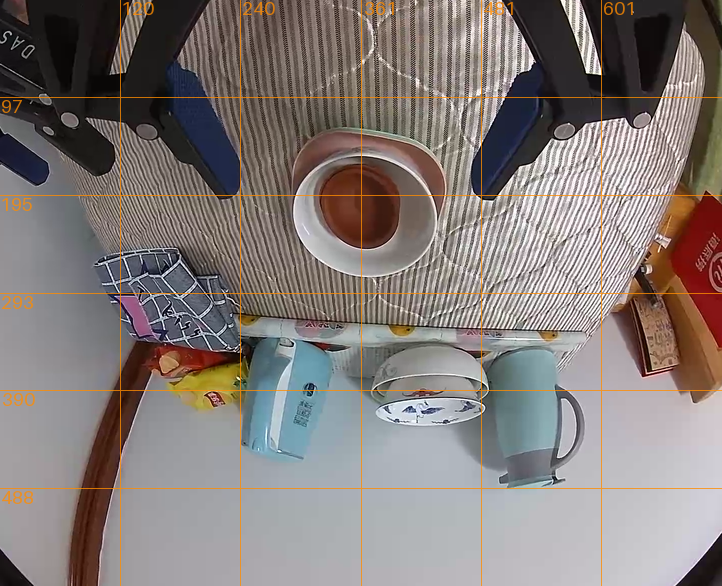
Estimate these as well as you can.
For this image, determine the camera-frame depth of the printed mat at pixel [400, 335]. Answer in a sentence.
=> The printed mat at pixel [400, 335] has a depth from the camera of 18.2 inches.
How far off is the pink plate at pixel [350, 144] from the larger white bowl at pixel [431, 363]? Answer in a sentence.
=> The estimated distance from the pink plate at pixel [350, 144] to the larger white bowl at pixel [431, 363] is 12.4 inches.
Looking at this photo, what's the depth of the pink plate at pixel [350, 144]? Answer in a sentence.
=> The picture puts the pink plate at pixel [350, 144] at a depth of 9.2 inches.
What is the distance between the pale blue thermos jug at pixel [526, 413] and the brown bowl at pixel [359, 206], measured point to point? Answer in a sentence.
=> The distance of the pale blue thermos jug at pixel [526, 413] from the brown bowl at pixel [359, 206] is about 16.3 inches.
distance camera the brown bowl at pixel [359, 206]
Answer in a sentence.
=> The depth of the brown bowl at pixel [359, 206] is 10.3 inches.
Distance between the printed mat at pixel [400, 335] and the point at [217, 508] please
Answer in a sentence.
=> The distance separating the printed mat at pixel [400, 335] and the point at [217, 508] is roughly 19.6 inches.
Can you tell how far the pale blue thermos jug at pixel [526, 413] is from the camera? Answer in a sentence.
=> The pale blue thermos jug at pixel [526, 413] sits 16.6 inches from the camera.
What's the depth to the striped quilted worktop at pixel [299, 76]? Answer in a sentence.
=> The camera depth at the striped quilted worktop at pixel [299, 76] is 8.9 inches.
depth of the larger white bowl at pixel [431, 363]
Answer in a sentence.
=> From the lens, the larger white bowl at pixel [431, 363] is about 16.8 inches away.
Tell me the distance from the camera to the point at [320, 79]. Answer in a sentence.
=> From the viewpoint of this photo, the point at [320, 79] is 9.0 inches away.
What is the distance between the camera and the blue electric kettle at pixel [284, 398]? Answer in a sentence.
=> The z-distance from the camera to the blue electric kettle at pixel [284, 398] is 17.8 inches.
